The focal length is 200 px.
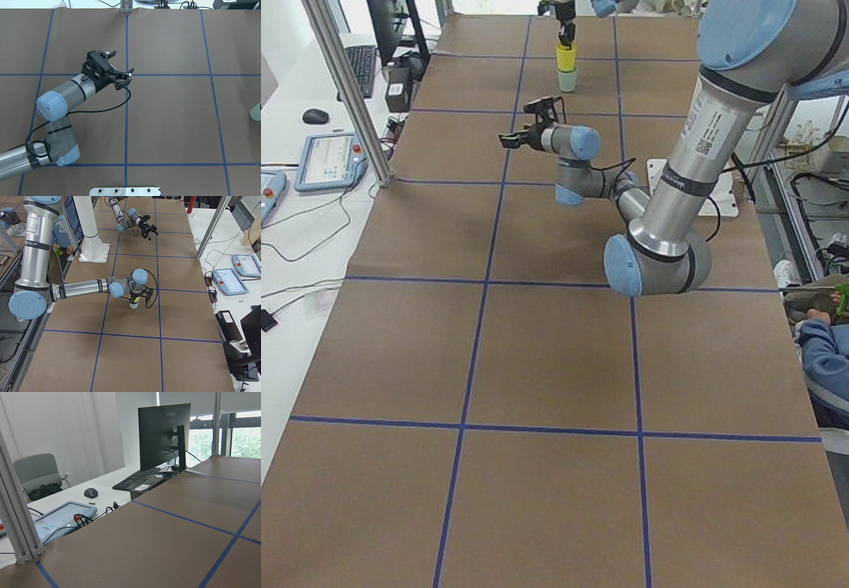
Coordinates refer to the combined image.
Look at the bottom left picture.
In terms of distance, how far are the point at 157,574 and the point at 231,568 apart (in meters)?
0.16

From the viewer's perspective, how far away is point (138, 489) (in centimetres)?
98.4

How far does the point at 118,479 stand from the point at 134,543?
2.815 ft

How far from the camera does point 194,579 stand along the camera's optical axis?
41.6 cm

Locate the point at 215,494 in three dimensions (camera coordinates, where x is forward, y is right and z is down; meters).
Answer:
(0.780, 0.282, 0.015)

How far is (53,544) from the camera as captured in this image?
0.59 metres

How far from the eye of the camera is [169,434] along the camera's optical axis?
118.0 centimetres

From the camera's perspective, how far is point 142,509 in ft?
2.43

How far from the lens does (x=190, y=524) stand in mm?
604

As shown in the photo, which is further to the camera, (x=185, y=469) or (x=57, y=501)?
(x=185, y=469)

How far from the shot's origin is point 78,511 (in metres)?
0.96

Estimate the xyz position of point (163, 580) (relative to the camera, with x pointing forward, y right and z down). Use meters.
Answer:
(0.422, 0.041, 0.193)

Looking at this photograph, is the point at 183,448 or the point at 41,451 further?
the point at 41,451

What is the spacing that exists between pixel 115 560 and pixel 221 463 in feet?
2.95

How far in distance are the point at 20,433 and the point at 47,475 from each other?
539mm

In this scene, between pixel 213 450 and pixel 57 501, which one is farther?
pixel 213 450

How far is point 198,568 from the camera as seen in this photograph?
1.437 feet
